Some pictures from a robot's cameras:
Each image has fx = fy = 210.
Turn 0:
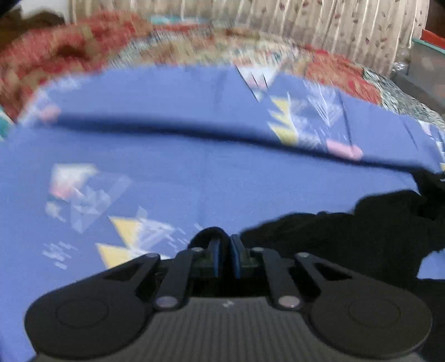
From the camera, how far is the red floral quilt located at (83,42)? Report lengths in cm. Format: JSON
{"answer_cm": 41.4}
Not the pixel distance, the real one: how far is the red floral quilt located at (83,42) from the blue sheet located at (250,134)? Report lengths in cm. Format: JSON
{"answer_cm": 64.2}
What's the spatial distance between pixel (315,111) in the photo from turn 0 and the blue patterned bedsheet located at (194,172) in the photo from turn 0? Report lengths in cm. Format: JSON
{"answer_cm": 29.2}
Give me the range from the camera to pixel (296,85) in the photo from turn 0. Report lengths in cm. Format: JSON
{"answer_cm": 40.5}
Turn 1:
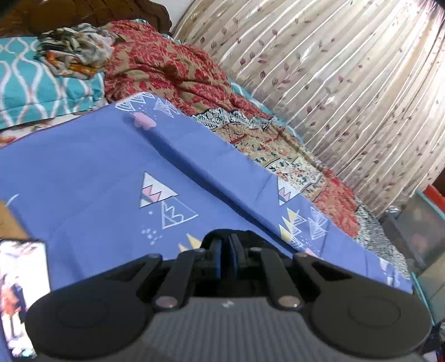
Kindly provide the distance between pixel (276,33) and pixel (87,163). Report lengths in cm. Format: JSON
{"answer_cm": 129.9}
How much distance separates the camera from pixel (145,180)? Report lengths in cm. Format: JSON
{"answer_cm": 43.4}
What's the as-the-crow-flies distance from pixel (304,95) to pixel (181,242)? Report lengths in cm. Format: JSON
{"answer_cm": 121.6}
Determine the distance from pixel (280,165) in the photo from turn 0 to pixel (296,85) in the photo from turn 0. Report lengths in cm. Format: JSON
{"answer_cm": 22.1}
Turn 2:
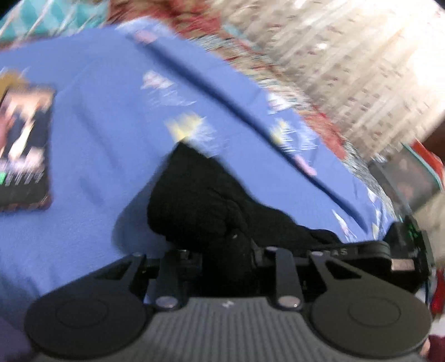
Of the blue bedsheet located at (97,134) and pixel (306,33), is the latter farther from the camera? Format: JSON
{"answer": true}
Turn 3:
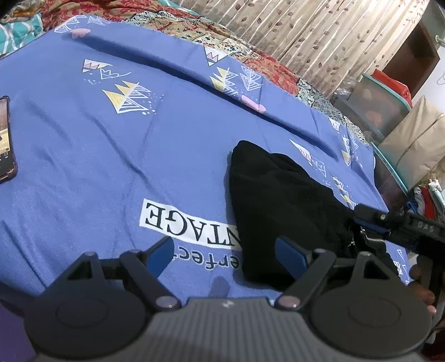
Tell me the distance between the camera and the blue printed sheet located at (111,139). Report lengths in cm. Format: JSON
{"answer_cm": 24.9}
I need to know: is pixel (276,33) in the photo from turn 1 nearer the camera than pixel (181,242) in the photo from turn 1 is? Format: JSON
{"answer": false}
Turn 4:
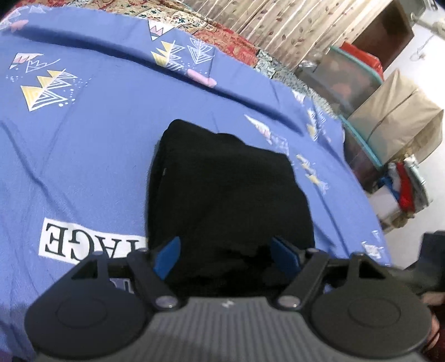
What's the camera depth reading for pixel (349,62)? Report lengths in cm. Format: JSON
{"answer_cm": 104.3}
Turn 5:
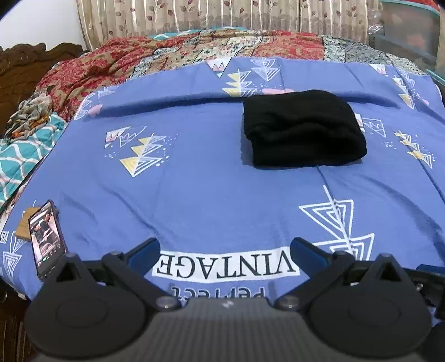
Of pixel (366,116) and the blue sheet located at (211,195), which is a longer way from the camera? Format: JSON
{"answer": "pixel (366,116)"}
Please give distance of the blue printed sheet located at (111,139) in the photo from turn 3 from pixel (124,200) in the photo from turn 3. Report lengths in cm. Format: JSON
{"answer_cm": 10.2}
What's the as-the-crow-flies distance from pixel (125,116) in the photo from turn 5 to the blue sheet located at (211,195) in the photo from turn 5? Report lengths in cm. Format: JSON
{"answer_cm": 50.1}
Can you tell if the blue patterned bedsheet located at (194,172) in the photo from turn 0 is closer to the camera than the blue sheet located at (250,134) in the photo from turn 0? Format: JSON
{"answer": true}
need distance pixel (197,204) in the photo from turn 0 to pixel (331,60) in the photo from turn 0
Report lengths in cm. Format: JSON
{"answer_cm": 73.6}
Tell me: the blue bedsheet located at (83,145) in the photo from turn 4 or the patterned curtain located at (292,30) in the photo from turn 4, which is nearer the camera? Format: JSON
{"answer": "blue bedsheet"}
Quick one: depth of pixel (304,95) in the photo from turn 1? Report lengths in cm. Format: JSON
{"answer_cm": 116.8}
